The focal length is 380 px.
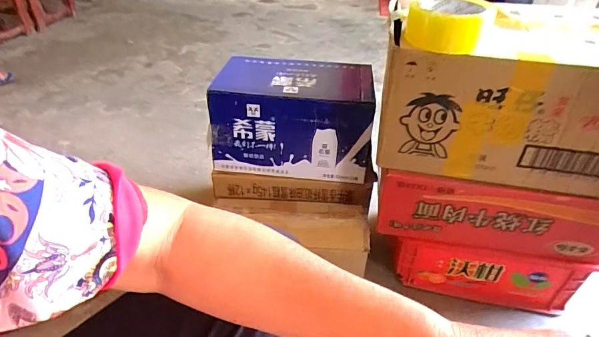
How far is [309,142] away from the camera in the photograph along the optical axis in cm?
72.4

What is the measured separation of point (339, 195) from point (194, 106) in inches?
32.00

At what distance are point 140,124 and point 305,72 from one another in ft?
2.532

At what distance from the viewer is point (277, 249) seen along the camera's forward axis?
272mm

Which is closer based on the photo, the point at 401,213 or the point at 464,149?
the point at 464,149

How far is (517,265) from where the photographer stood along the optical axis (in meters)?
0.697

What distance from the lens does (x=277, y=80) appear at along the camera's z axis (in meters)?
0.730

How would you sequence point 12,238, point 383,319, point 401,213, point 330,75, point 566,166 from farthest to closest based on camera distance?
point 330,75 → point 401,213 → point 566,166 → point 383,319 → point 12,238

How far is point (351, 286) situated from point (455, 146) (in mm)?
406

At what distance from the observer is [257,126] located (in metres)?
0.717

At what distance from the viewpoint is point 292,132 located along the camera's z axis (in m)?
0.718

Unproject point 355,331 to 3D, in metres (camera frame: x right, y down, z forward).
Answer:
(0.035, 0.103, 0.241)

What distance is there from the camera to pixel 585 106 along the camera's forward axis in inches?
19.78

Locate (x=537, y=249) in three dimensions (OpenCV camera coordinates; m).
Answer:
(0.413, 0.140, 0.659)

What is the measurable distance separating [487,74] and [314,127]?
12.25 inches

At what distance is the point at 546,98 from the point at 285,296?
0.457m

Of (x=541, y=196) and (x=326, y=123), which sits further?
(x=326, y=123)

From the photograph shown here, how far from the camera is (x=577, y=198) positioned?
58.2cm

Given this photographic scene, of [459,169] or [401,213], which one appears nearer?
[459,169]

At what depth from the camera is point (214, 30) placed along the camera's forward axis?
211.3 centimetres

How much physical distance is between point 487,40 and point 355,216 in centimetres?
37.0

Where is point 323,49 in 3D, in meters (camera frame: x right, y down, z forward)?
(0.113, -0.568, 1.813)

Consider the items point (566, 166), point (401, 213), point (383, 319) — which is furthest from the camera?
point (401, 213)
